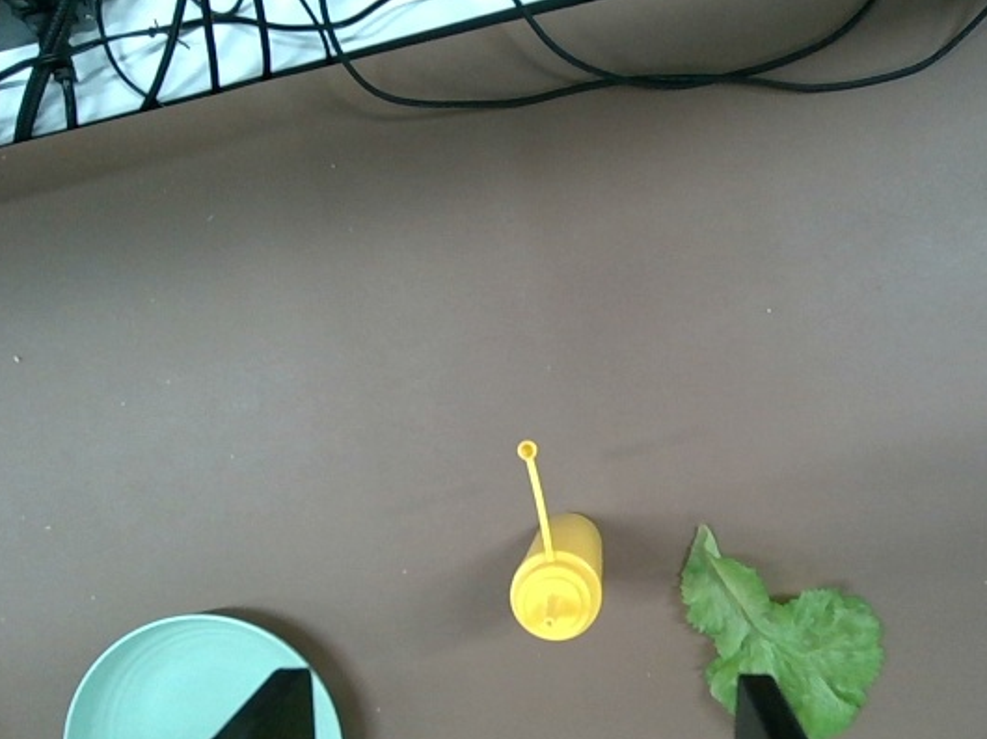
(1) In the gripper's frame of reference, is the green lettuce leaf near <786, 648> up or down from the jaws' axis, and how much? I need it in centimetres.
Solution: 13.0 centimetres down
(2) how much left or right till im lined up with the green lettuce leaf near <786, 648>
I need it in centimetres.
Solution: 15.7 centimetres to the right
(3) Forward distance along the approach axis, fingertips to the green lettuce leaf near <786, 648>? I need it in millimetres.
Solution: around 316 millimetres
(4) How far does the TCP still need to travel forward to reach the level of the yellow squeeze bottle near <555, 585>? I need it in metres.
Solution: around 0.193 metres
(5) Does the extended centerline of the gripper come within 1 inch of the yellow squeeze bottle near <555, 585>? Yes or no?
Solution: no
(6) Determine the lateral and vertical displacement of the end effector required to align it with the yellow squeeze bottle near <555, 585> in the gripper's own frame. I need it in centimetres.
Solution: 0.1 centimetres to the right / 4.2 centimetres down
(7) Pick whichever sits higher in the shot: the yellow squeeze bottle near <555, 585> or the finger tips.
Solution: the yellow squeeze bottle near <555, 585>
